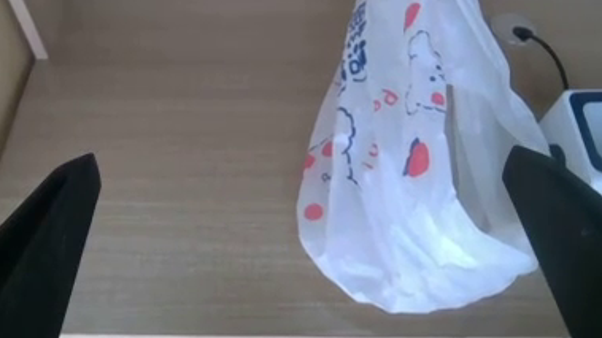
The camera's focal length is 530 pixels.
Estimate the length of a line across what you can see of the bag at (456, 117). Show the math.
Actual size ≈ 21.0 cm
Edge pixels: (323, 105), (538, 125)
Apparent size = √((538 - 323)² + (125 - 105)²) = 216 px
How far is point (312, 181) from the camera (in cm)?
48.8
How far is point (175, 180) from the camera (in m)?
0.53
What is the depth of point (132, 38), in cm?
64.4
